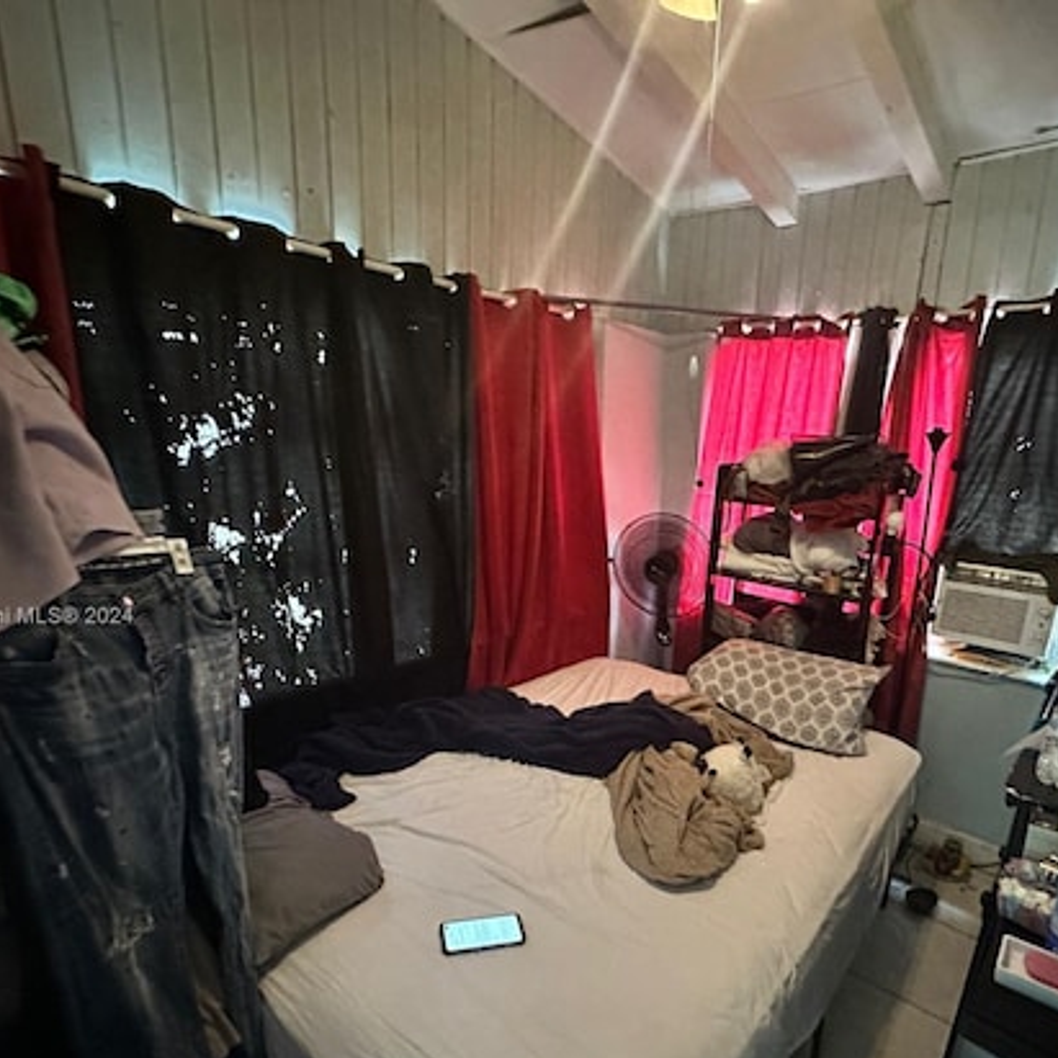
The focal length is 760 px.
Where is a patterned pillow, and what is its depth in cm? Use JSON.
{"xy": [791, 693], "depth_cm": 237.4}
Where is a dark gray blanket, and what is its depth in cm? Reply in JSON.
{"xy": [485, 734], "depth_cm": 219.6}
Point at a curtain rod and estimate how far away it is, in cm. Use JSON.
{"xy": [204, 222], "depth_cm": 184.0}
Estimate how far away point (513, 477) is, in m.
2.753
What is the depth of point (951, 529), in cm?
277.9
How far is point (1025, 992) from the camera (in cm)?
112.1
